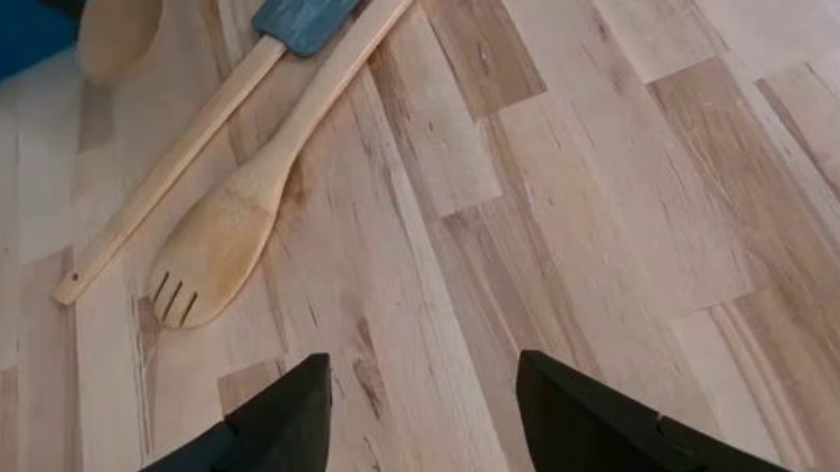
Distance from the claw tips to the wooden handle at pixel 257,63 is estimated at 29.1cm.
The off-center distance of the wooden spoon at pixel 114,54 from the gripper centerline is 17.7cm left.
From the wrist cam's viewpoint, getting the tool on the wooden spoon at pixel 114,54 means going up.
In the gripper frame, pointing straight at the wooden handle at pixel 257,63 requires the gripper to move up.
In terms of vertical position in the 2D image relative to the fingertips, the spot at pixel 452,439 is further down.
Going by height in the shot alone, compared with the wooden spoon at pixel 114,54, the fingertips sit lower.
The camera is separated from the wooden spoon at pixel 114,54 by 30.9cm.
